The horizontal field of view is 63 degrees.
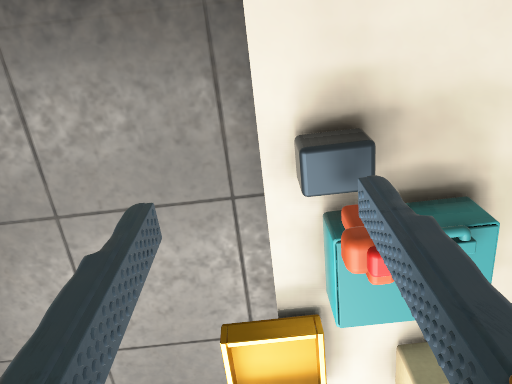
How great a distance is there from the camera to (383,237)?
0.131 m

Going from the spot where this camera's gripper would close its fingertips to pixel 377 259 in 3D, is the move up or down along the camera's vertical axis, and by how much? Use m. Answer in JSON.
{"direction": "down", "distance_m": 0.035}

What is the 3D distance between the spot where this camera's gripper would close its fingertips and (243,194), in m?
1.226

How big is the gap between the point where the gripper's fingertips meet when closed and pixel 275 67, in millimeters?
254

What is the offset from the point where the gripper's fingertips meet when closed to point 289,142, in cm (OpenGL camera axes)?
(3.3, 5.7, -25.1)

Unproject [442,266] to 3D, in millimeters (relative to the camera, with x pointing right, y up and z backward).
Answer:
(46, -18, -102)

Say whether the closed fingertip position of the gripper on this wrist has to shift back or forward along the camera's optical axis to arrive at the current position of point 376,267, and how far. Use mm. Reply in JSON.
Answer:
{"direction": "forward", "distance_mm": 88}

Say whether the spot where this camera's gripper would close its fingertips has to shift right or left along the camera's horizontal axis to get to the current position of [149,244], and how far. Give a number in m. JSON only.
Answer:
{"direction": "left", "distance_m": 0.040}

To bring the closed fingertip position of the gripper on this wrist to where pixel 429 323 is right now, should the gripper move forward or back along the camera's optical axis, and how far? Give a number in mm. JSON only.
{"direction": "back", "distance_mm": 68}

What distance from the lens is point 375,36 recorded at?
381 millimetres

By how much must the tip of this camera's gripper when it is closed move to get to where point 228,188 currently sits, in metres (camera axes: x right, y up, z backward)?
(-0.092, 0.018, -1.215)

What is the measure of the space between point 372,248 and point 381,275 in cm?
1.8

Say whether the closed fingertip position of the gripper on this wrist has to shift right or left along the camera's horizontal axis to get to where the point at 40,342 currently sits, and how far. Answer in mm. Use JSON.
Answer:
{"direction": "left", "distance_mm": 50}

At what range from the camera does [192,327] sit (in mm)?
1616

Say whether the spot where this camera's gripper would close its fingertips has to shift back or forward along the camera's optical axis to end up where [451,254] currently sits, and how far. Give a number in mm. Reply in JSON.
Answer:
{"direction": "back", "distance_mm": 61}

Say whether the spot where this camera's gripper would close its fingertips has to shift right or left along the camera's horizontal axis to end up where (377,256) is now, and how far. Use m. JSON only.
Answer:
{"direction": "right", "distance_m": 0.074}

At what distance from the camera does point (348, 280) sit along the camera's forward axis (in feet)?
1.351

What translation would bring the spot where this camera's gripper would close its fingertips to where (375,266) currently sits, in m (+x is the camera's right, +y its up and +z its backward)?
(0.073, -0.039, -0.088)
